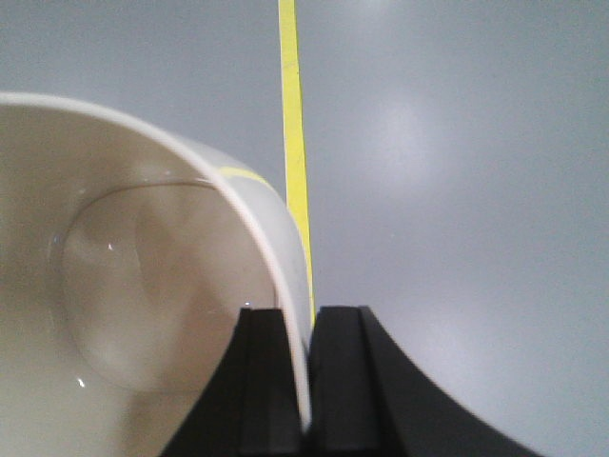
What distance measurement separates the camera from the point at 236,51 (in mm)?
1528

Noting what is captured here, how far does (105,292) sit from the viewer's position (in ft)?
0.60

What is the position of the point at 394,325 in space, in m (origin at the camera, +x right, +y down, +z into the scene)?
(0.202, 0.251, 1.053)

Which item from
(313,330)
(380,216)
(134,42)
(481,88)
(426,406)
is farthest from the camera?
(134,42)

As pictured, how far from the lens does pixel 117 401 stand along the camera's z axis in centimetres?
17.9

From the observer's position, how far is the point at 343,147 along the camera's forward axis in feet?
4.27

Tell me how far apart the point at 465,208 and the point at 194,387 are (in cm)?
109.2

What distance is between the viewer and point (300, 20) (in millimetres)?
1587

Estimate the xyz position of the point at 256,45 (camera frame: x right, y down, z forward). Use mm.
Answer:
(-155, -547, 1540)

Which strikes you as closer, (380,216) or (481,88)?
(380,216)

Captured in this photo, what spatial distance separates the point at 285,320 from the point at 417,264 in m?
1.06

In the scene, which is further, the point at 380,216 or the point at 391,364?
the point at 380,216

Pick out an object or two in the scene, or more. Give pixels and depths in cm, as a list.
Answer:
- white bin (125,287): 18.7 cm

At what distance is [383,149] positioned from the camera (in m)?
1.29

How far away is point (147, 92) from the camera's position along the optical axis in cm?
145.9

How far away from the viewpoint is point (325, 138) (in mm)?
1322

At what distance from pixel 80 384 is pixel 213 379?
0.12 meters
